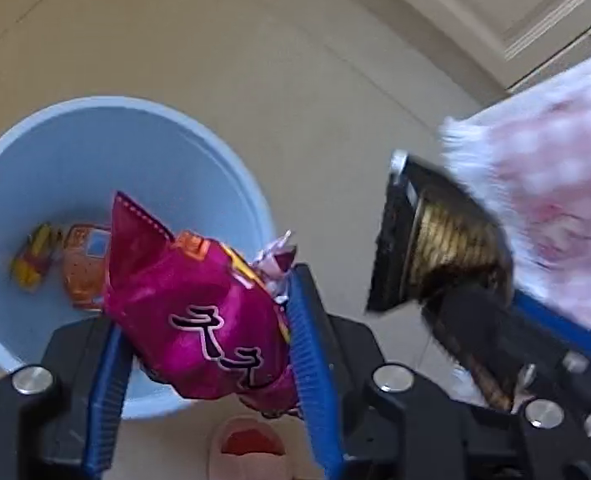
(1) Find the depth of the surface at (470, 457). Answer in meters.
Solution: 0.073 meters
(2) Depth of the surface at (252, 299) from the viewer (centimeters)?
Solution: 10.7 centimeters
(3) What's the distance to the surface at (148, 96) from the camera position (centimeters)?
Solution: 68.5 centimeters
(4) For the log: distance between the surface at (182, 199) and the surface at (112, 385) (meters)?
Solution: 0.418 meters
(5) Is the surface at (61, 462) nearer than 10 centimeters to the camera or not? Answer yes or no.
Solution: yes
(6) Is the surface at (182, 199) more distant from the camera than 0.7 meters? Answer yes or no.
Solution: no
